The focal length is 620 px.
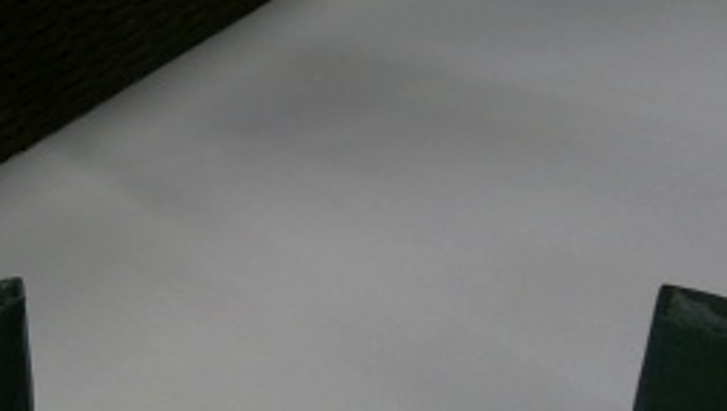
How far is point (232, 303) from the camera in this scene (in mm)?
254

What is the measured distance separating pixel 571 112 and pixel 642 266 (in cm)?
10.5

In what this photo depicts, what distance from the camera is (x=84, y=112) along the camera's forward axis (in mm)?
425

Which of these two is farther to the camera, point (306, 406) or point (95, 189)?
point (95, 189)

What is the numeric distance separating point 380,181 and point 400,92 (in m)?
0.080

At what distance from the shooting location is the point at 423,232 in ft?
0.879

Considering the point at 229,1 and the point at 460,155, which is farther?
the point at 229,1

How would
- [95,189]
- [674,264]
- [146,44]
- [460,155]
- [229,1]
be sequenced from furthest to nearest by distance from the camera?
1. [229,1]
2. [146,44]
3. [95,189]
4. [460,155]
5. [674,264]

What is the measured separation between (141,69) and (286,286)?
0.888 ft

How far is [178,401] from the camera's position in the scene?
0.219 meters

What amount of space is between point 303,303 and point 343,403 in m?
0.051

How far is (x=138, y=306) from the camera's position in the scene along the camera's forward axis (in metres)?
0.263

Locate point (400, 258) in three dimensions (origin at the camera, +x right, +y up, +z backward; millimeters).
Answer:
(14, -22, -258)

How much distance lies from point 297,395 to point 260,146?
0.169m

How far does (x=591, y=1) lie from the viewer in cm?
39.9

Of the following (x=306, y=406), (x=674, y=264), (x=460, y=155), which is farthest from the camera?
(x=460, y=155)

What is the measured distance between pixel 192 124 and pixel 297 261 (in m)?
0.160

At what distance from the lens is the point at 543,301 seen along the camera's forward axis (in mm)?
229

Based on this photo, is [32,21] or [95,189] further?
[32,21]

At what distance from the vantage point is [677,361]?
0.082 meters

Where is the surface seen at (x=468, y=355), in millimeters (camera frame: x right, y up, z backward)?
(35, -51, -216)

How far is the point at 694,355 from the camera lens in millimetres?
80

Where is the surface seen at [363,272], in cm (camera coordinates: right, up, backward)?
(-0.1, -2.8, -25.6)
